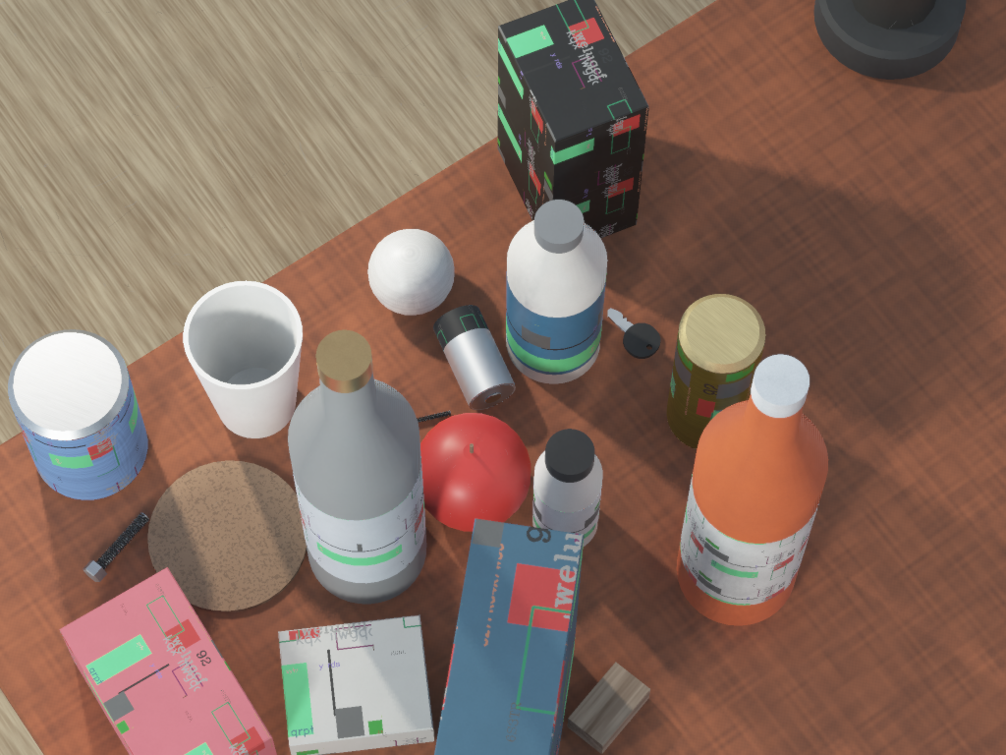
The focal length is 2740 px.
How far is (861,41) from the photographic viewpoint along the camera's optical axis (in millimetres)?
1862

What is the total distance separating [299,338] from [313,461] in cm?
15.6

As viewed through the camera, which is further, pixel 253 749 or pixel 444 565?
pixel 444 565

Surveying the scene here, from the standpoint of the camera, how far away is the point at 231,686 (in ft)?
5.405

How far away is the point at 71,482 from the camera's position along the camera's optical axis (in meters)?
1.731

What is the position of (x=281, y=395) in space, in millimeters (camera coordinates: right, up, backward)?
(-139, -11, -1721)

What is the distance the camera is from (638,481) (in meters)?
1.770

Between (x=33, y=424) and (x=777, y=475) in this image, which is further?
(x=33, y=424)

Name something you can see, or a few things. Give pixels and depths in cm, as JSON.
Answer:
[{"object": "block", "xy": [608, 708], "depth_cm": 169.0}, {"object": "ball", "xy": [411, 271], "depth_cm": 177.0}]

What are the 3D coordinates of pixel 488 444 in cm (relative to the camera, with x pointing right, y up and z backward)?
(-0.9, -4.2, -170.7)

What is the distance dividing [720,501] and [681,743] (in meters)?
0.209

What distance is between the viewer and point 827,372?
5.911ft

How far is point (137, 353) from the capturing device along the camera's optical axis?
2.601m

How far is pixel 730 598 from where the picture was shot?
168.6cm

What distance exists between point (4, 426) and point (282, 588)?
2.955 ft

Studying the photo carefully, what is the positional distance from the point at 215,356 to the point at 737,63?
1.391 ft

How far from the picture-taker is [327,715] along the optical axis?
5.503ft
